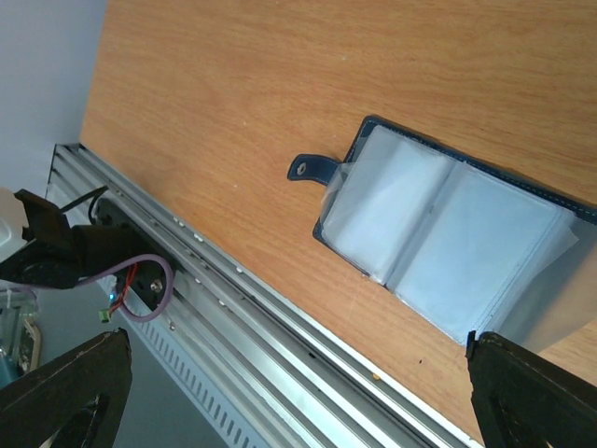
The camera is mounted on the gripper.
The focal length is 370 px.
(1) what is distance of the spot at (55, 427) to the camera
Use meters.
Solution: 0.068 m
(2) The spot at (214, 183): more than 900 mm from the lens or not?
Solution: no
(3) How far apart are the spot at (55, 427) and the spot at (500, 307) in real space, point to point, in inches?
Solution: 8.3 in
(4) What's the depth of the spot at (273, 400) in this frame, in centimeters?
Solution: 32.3 cm
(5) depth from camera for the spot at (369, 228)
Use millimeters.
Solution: 260 mm
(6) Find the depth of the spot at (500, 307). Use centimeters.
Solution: 20.4 cm
